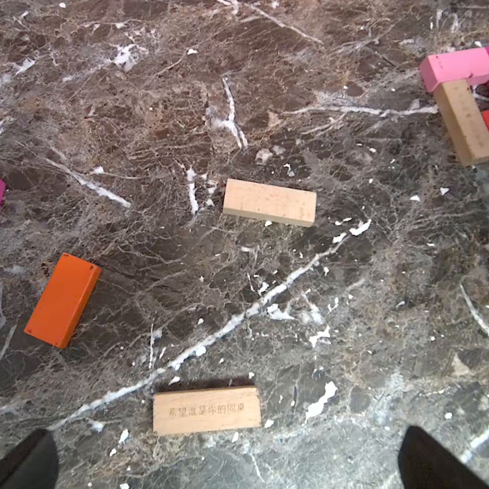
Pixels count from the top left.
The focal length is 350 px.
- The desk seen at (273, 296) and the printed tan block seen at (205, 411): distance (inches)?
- I'd say 3.8 in.
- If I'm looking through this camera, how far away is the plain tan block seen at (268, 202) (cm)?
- Maybe 28.8 cm.
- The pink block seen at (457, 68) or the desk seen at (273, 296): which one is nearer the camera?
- The desk, by the look of it.
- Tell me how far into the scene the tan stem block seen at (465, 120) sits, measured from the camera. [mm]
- It's about 316 mm away.
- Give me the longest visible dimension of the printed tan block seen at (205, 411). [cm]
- 7.5 cm.
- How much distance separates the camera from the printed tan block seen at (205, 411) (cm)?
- 24.6 cm, roughly.
